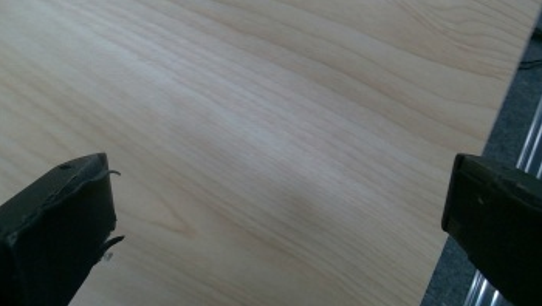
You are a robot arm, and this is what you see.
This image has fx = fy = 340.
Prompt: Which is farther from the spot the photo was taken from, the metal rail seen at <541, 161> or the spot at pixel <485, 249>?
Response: the metal rail seen at <541, 161>

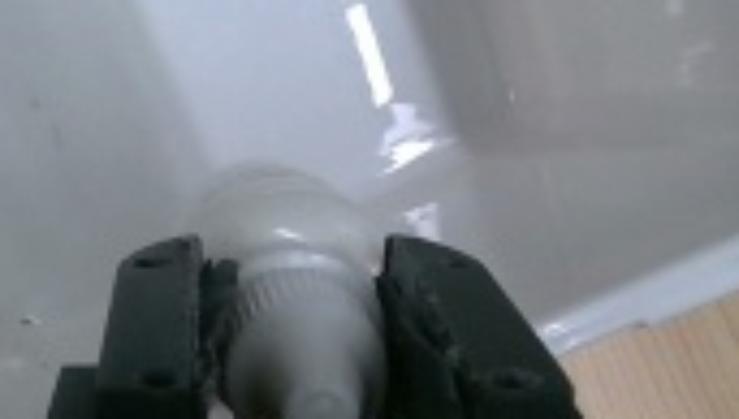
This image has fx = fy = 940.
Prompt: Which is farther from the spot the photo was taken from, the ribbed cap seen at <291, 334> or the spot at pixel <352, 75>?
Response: the spot at pixel <352, 75>

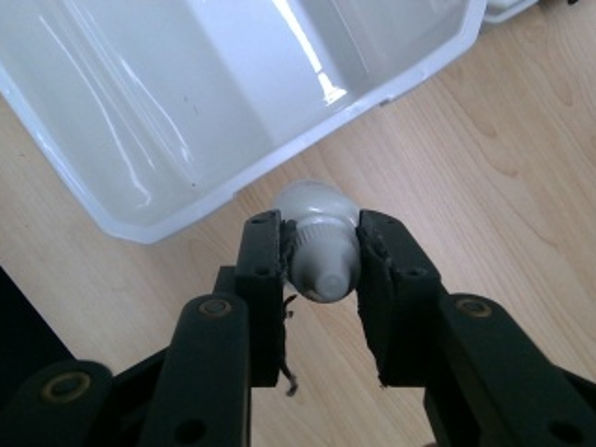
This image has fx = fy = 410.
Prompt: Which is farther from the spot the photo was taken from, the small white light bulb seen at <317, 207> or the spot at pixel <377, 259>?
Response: the small white light bulb seen at <317, 207>

